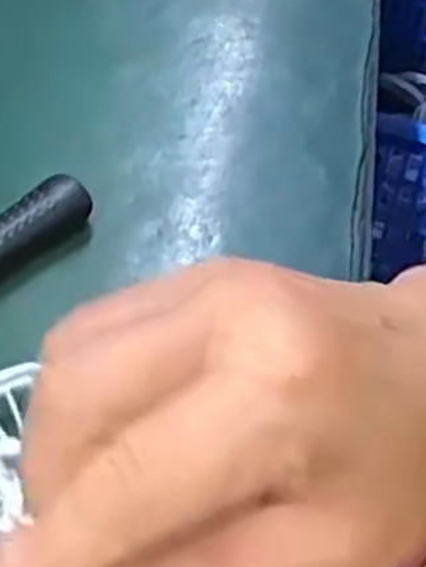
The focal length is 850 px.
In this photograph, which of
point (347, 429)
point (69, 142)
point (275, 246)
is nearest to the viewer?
point (347, 429)

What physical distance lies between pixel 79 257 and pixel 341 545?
166 millimetres

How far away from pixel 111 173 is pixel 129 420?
0.592ft

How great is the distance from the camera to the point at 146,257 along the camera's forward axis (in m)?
0.32

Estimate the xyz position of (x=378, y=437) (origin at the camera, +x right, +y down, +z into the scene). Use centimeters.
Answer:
(3.4, 3.1, 18.2)

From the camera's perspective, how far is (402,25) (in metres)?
1.25

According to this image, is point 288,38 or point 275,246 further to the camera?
point 288,38

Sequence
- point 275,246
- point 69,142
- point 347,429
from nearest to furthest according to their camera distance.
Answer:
point 347,429 → point 275,246 → point 69,142

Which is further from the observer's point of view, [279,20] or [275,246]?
[279,20]

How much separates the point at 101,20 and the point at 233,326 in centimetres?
26.0

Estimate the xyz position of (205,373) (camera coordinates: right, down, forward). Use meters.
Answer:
(-0.002, 0.018, 0.176)

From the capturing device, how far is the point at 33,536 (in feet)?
0.59

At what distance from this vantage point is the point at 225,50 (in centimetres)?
37.4

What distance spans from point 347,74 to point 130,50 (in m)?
0.10

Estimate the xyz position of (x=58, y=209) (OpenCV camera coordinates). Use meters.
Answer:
(-0.057, -0.028, 0.311)

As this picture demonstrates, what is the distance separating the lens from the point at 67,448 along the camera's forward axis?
0.18 metres

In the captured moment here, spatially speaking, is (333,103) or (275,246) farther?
(333,103)

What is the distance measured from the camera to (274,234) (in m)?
0.33

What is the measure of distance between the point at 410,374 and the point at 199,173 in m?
0.17

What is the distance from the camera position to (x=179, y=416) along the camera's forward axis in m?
0.17

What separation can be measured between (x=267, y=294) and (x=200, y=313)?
0.01 metres

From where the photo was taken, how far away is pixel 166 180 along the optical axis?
0.34 meters

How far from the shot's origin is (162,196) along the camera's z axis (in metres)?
0.33
